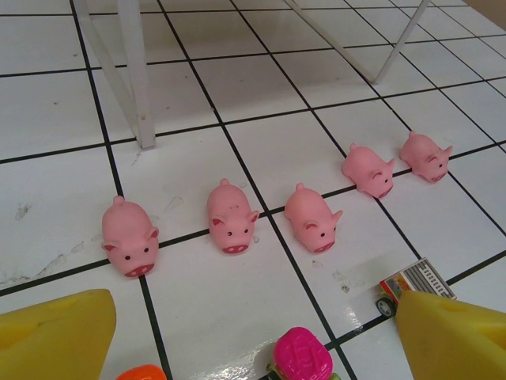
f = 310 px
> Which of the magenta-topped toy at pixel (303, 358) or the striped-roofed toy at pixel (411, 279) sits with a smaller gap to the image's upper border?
The striped-roofed toy
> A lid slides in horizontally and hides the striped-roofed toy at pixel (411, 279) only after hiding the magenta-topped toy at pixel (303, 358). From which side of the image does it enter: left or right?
Left
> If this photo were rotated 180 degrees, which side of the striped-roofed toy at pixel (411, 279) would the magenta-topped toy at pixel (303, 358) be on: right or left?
Right
